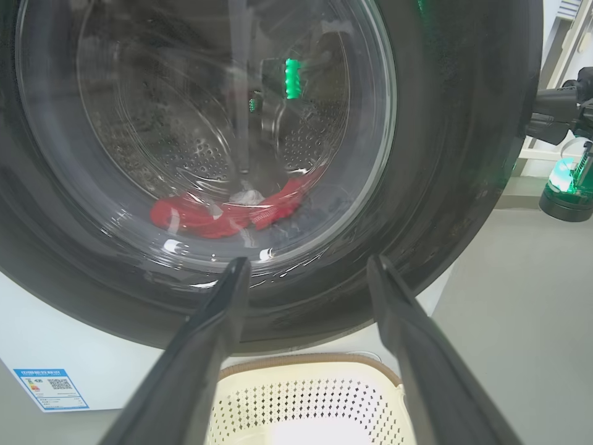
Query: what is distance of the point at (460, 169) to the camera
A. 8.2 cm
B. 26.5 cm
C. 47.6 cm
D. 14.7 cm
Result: B.
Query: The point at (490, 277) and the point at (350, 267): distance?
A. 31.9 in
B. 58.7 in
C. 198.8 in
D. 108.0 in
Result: A.
